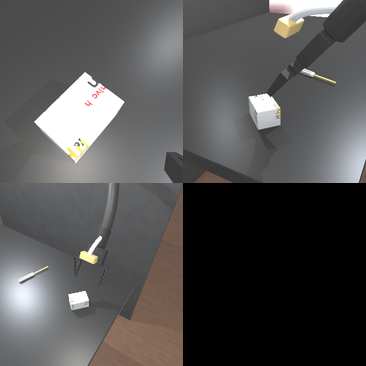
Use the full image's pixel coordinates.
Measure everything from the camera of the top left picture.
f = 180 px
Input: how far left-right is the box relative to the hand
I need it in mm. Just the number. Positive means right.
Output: 6
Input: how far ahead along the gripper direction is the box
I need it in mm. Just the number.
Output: 67
